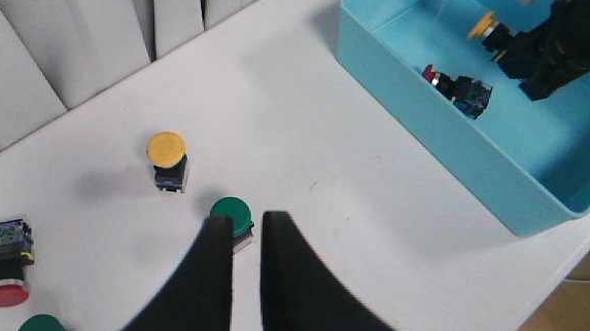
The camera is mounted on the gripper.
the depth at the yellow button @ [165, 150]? Around 49.4 centimeters.
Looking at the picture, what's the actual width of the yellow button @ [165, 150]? Around 3.7 centimeters.
